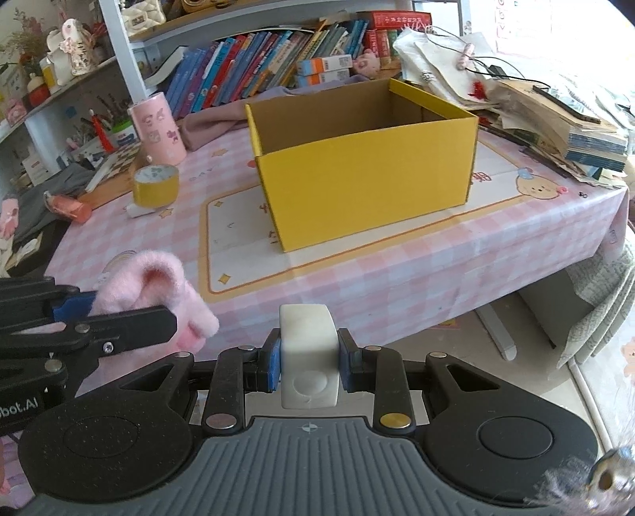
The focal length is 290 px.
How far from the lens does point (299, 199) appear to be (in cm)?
27.8

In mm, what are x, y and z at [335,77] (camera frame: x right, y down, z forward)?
(79, -508, 693)

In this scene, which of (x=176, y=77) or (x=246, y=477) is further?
(x=176, y=77)

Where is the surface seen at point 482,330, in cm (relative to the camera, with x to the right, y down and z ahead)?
(66.6, 25.2, 96.8)

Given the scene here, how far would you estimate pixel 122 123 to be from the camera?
68.0 centimetres

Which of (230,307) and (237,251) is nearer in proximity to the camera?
(230,307)

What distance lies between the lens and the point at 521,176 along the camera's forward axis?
36.4 cm

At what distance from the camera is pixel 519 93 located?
1.271 feet

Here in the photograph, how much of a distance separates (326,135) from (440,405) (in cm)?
45.5

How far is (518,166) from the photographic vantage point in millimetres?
386

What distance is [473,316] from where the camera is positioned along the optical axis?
40.01 inches

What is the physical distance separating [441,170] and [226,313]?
0.895 ft

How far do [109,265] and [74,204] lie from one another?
24.9cm

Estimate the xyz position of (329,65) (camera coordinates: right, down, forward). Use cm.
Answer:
(5.9, -53.1, 66.3)

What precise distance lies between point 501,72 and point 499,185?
1.373 ft

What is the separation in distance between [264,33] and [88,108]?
0.688 metres

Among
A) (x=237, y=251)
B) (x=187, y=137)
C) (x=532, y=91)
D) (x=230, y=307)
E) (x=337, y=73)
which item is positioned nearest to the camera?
(x=230, y=307)

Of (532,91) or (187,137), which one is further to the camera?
(187,137)

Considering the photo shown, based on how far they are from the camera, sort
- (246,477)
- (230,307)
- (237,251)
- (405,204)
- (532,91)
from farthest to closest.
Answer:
(532,91)
(237,251)
(405,204)
(230,307)
(246,477)

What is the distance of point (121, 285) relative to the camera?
0.107m

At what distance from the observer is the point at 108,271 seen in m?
0.363

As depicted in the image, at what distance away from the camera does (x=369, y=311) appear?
1.071 ft

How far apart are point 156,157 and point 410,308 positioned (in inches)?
22.10
